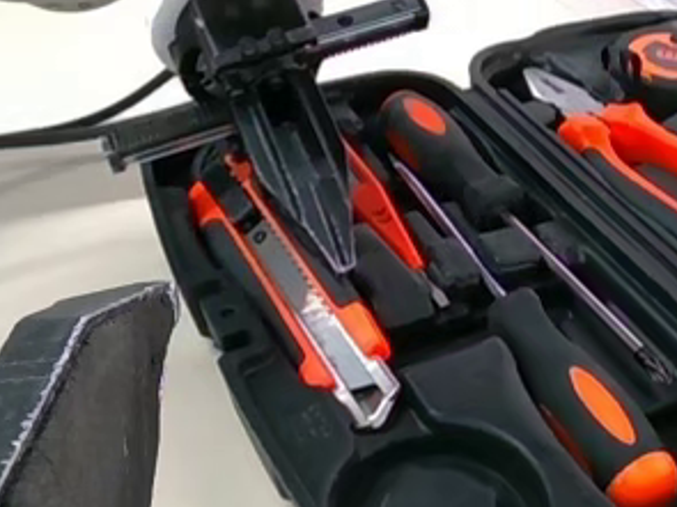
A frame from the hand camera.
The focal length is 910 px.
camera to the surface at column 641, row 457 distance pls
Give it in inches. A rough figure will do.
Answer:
10
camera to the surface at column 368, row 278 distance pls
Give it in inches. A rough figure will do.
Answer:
12
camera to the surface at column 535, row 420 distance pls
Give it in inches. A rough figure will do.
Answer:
10
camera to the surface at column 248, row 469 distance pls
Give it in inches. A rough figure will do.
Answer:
11
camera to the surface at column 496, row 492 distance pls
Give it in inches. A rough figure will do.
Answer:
10
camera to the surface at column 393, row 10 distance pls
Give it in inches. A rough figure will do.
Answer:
13
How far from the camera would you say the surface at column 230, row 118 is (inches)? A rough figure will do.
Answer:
13
